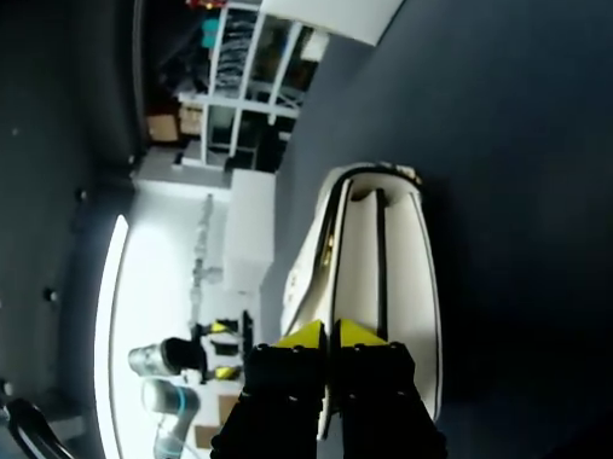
- So how far away from us is the bag @ 394,273 in this picture? Give it in meters. Answer in a sentence.
- The camera is separated from the bag @ 394,273 by 0.12 m.
- Depth-wise, which is further back, point 157,289 or point 196,304? Answer in a sentence.
- Measured from the camera, the farther of point 157,289 and point 196,304 is point 157,289.
- Tell me how far it is between the bag @ 394,273 and point 306,82. Give it in meters. Answer in a sentence.
- The distance of the bag @ 394,273 from point 306,82 is about 3.29 m.
- Tell me how far into the scene point 354,125 sits, measured from the camera. Give it in meters. Answer in a sentence.
- In this image, the depth of point 354,125 is roughly 0.29 m.
- Can you tell how far point 306,82 is from the camera? Give it in meters. Answer in a sentence.
- Point 306,82 is at a depth of 2.84 m.
- i need the depth for point 217,419
Give it in meters. Answer in a sentence.
- The camera's distance to point 217,419 comes out to 2.10 m.
- Of the two, point 131,365 and point 492,102, which one is farther back? Answer in a sentence.
- Of point 131,365 and point 492,102, the one sitting further away is point 131,365.
- Estimate the distance that separates point 217,419 and point 492,102. Give it in meters. Answer in a sentence.
- The estimated distance from point 492,102 to point 217,419 is 3.13 m.
